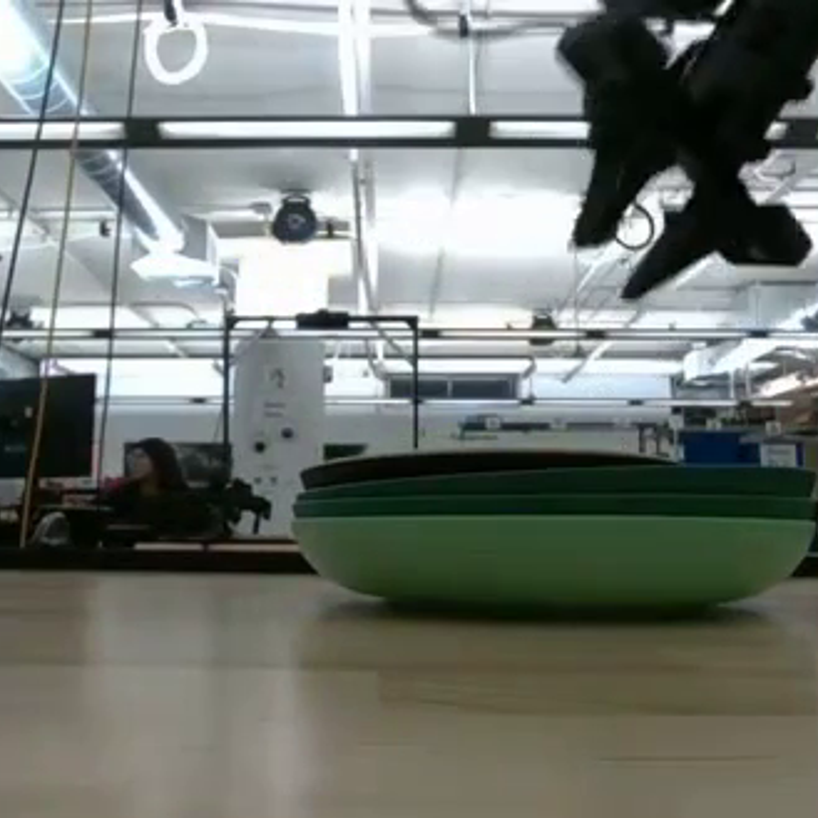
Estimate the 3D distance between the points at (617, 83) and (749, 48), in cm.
7.1
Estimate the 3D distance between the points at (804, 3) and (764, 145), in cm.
7.3
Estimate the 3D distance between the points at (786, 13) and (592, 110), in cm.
10.9
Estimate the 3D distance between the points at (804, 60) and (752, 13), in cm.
3.7
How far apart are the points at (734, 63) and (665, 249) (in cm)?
9.8
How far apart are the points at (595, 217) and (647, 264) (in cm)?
5.4
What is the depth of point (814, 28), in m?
0.42
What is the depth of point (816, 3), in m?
0.42
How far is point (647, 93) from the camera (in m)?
0.41
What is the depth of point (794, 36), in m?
0.42
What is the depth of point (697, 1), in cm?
46.4
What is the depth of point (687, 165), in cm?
44.8
